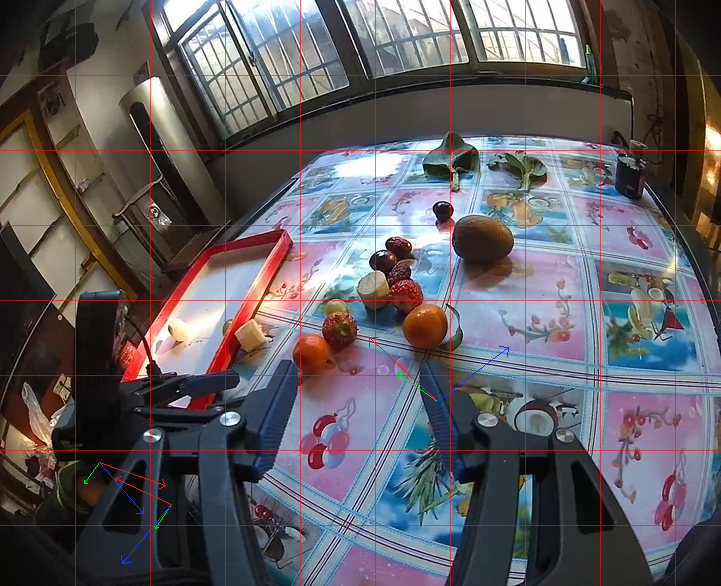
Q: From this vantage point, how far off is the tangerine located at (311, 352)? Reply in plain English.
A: The photo places the tangerine located at (311, 352) at a depth of 0.219 metres.
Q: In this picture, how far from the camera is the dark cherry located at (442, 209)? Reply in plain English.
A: Seen from the camera, the dark cherry located at (442, 209) lies at a depth of 0.317 metres.
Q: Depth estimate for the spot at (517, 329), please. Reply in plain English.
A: The camera depth at the spot at (517, 329) is 0.197 metres.
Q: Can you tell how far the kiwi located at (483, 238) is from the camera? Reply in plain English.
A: Seen from the camera, the kiwi located at (483, 238) lies at a depth of 0.237 metres.
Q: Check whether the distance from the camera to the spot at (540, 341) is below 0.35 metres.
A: yes
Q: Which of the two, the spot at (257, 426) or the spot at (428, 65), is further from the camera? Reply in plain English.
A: Between the spot at (257, 426) and the spot at (428, 65), the one lying at greater depth is the spot at (428, 65).
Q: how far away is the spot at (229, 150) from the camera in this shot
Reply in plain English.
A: The spot at (229, 150) is at a depth of 1.619 metres.
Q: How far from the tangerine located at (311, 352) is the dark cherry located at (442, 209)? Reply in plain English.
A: Between the dark cherry located at (442, 209) and the tangerine located at (311, 352), the distance is 0.229 metres.
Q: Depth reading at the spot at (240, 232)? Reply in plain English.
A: From where the picture was taken, the spot at (240, 232) is about 0.535 metres away.
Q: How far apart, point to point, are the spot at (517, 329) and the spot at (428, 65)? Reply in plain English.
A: Measured point to point, the spot at (517, 329) and the spot at (428, 65) are 1.474 metres apart.
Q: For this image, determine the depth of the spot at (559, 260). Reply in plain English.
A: The camera sees the spot at (559, 260) at a depth of 0.225 metres.
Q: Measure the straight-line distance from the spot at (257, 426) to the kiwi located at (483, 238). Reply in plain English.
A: The real-world distance between the spot at (257, 426) and the kiwi located at (483, 238) is approximately 0.240 metres.
